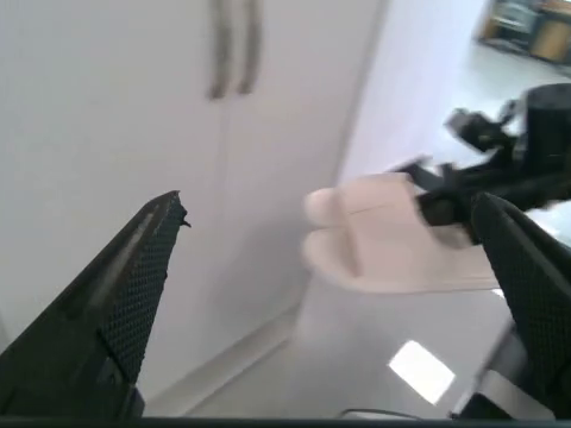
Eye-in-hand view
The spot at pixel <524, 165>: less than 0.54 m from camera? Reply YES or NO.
YES

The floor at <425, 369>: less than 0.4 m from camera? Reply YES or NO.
NO

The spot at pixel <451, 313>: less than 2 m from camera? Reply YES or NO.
YES

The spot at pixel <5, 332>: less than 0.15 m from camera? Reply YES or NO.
NO

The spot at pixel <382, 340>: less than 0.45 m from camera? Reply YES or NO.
NO

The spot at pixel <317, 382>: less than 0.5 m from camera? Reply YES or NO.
NO

